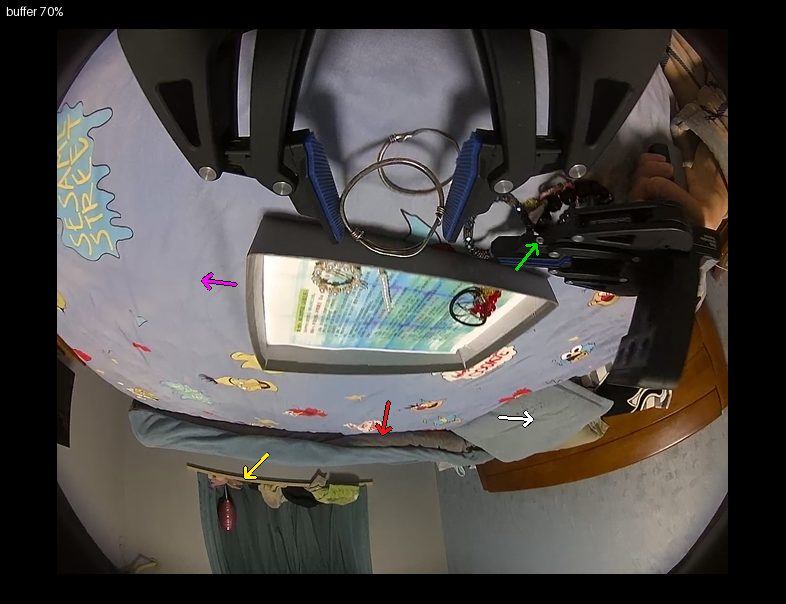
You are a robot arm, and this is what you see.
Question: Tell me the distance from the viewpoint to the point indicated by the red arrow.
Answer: 105.9 centimetres

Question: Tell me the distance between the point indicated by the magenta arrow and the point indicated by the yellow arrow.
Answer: 225.2 centimetres

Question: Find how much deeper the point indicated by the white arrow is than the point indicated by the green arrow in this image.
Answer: 68.3 centimetres

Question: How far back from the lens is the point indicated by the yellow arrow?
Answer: 148.2 centimetres

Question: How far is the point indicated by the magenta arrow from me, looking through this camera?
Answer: 18.1 centimetres

